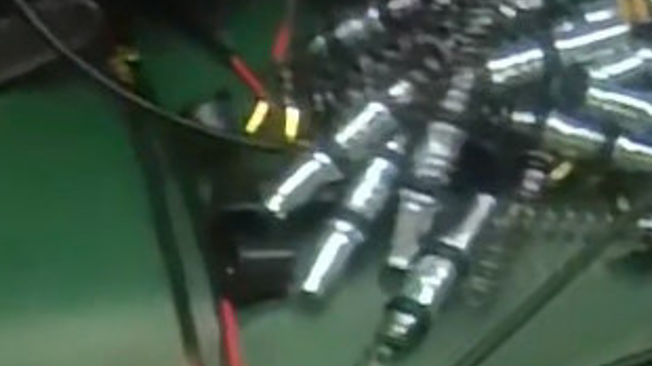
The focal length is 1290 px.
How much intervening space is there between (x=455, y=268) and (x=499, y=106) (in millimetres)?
46

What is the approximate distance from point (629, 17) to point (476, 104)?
0.050 m

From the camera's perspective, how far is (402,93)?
1.109ft

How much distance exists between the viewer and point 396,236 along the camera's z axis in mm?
345

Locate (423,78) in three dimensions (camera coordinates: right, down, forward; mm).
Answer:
(26, -28, 344)

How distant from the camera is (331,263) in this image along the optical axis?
34.1cm

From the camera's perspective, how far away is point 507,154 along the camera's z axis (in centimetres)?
35.5

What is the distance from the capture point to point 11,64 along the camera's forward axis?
0.371 meters

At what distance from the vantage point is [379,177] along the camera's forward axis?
1.128 feet

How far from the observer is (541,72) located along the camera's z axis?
35.0 cm

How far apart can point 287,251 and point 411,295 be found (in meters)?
0.035

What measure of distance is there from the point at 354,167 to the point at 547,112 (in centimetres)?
5.6

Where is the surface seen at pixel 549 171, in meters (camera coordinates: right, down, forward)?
(0.062, -0.003, 0.358)

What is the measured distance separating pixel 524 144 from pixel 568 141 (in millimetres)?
12

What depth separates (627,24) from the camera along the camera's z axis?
0.354 m

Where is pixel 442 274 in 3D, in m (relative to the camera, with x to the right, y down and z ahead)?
(0.031, 0.024, 0.339)

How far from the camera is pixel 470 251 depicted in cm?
34.4

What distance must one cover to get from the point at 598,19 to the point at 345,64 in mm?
71
